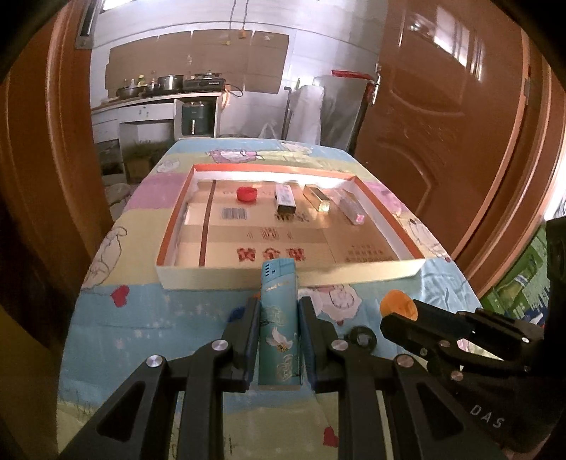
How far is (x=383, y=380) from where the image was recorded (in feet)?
0.205

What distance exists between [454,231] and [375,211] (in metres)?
0.407

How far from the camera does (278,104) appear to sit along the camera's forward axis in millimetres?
1739

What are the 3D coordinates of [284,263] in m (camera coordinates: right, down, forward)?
(0.002, 0.010, 0.137)

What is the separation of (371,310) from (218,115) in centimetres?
172.9

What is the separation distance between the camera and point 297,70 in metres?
1.547

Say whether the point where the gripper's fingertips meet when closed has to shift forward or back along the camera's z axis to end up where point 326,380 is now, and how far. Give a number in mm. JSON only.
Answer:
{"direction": "back", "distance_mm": 64}

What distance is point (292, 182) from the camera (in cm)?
37.4

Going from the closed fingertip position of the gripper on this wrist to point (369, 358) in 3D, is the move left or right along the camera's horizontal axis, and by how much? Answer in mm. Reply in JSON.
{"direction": "right", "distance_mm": 34}

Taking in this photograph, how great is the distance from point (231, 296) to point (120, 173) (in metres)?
2.001

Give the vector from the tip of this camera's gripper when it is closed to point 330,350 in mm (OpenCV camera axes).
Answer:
(20, 5, -54)

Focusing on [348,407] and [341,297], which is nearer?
[348,407]

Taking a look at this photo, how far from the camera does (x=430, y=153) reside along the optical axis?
1.866ft

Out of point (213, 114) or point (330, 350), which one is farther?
point (213, 114)

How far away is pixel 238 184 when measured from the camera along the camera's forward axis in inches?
13.55

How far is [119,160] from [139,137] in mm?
280

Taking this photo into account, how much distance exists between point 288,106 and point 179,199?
1963 millimetres

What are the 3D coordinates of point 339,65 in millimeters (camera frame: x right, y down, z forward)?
(585, -1801, 1531)

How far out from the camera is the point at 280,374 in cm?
9.8

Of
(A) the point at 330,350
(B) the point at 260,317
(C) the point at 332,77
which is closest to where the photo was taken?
(A) the point at 330,350

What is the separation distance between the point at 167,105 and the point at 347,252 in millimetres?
1646

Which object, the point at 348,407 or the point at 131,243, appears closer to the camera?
the point at 348,407

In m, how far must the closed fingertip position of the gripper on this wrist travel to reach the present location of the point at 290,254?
0.117

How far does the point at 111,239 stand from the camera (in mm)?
210

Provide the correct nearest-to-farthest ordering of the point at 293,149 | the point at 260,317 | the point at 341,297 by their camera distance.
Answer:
the point at 260,317
the point at 341,297
the point at 293,149

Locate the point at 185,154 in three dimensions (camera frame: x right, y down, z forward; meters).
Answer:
(-0.225, -0.219, 0.443)

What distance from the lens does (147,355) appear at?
133 mm
